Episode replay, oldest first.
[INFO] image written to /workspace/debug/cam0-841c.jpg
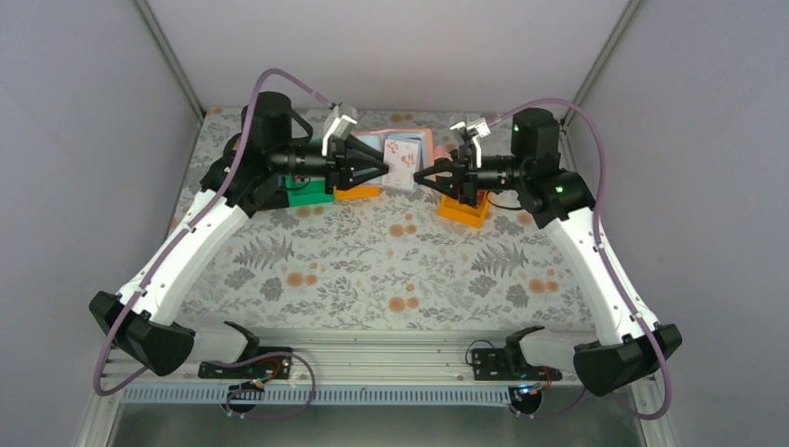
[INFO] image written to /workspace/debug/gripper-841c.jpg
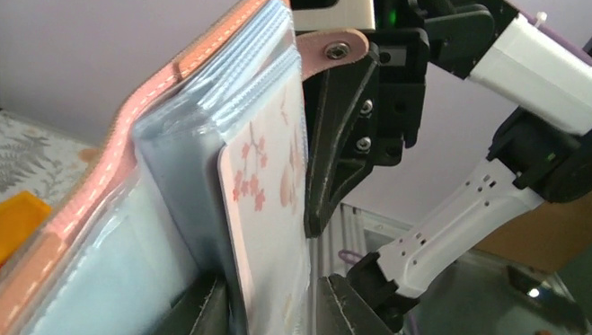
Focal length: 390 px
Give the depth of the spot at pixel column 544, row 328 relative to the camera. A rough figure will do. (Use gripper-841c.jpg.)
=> approximately 79 centimetres
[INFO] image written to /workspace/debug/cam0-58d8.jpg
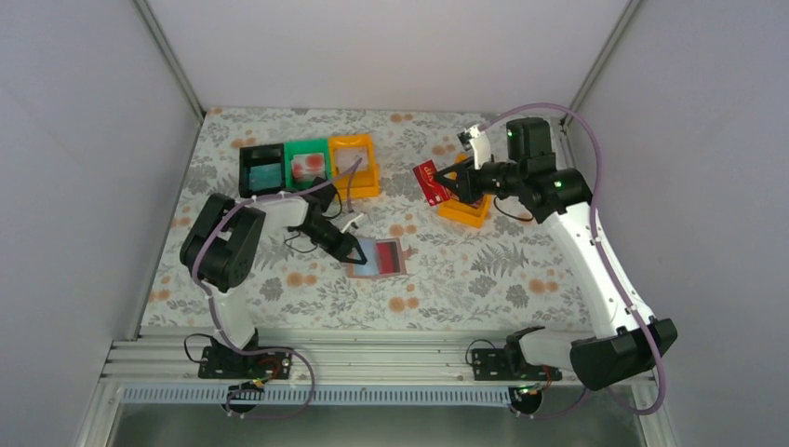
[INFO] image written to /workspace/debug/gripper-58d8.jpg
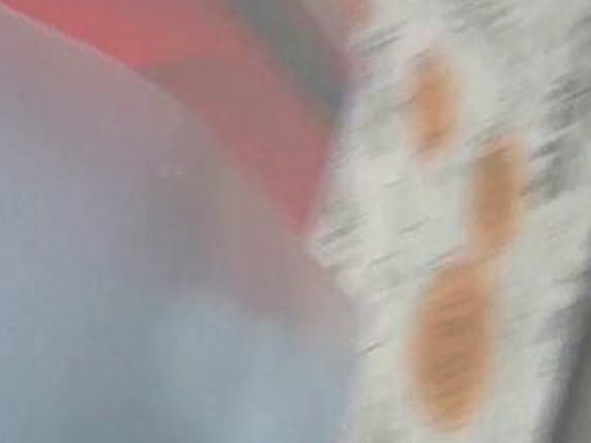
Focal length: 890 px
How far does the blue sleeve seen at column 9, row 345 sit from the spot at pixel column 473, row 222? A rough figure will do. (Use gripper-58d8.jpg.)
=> approximately 16 centimetres
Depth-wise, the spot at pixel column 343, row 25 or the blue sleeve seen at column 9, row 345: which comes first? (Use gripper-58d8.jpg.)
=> the blue sleeve seen at column 9, row 345
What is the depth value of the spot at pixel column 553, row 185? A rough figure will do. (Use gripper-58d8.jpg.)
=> approximately 26 centimetres
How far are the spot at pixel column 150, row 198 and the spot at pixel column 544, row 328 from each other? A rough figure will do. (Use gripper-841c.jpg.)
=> approximately 93 centimetres
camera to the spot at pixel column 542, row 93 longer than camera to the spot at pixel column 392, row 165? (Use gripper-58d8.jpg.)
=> yes
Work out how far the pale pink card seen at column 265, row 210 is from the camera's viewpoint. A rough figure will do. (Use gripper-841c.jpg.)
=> approximately 10 centimetres
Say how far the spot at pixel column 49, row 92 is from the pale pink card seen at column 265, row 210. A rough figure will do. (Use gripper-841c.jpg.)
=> approximately 81 centimetres
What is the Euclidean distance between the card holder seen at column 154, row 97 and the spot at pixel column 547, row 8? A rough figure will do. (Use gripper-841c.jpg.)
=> approximately 73 centimetres
